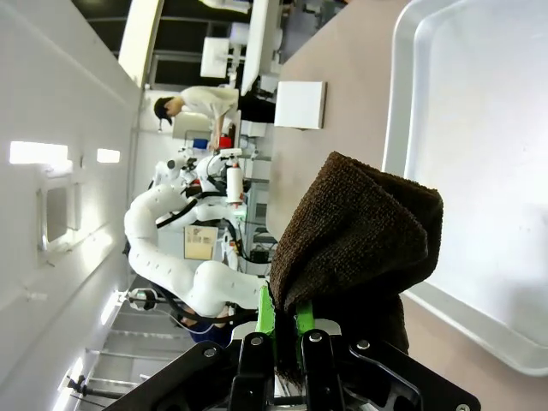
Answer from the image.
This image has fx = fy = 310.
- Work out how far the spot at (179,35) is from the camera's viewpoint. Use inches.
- 221.2 inches
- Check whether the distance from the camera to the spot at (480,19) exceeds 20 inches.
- no
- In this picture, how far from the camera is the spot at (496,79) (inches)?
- 8.9 inches
